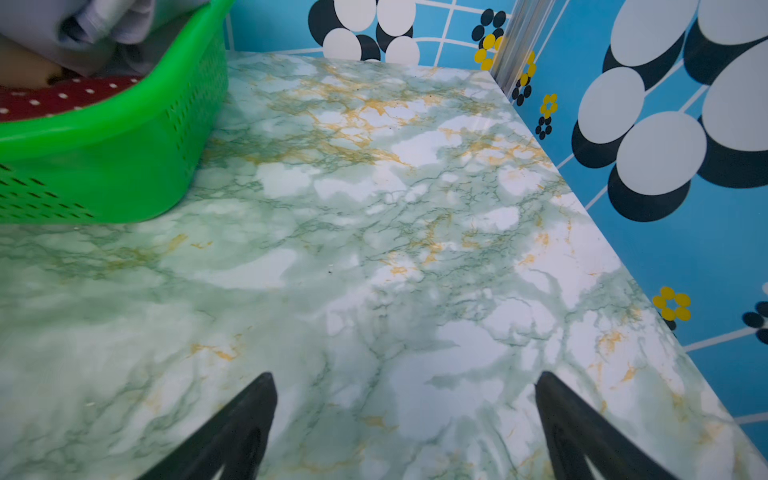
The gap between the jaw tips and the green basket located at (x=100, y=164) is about 20.0 centimetres.
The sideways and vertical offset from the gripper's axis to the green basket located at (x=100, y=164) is 17.1 centimetres to the left and 5.3 centimetres up.
